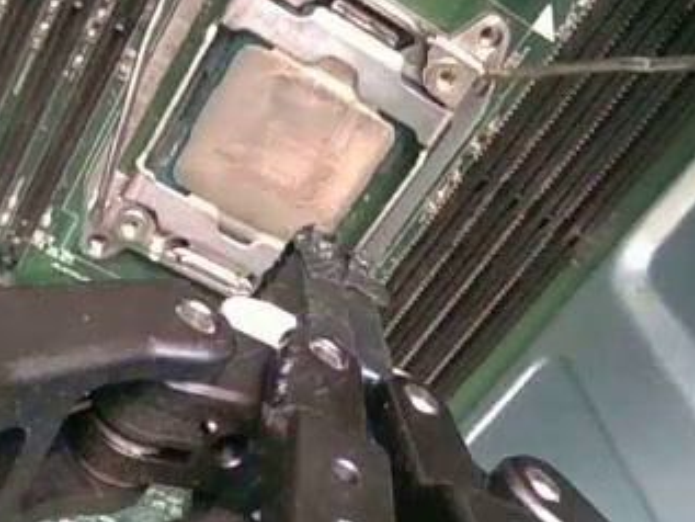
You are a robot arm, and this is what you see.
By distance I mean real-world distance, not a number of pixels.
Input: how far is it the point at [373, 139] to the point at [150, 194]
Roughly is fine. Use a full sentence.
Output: Taking depth into account, the point at [373, 139] and the point at [150, 194] are 56 millimeters apart.
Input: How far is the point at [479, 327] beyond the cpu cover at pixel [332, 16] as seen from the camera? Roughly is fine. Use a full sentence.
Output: In this image, the point at [479, 327] is behind the cpu cover at pixel [332, 16] by roughly 48 millimeters.
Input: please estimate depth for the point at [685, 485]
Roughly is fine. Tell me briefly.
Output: The depth of the point at [685, 485] is 183 millimeters.
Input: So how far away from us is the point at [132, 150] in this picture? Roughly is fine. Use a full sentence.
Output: The range from the camera to the point at [132, 150] is 212 millimeters.
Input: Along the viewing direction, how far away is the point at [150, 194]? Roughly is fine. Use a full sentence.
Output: The point at [150, 194] appears at a camera distance of 213 millimeters.
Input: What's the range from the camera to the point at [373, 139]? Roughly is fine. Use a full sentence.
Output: In camera coordinates, the point at [373, 139] has a depth of 212 millimeters.
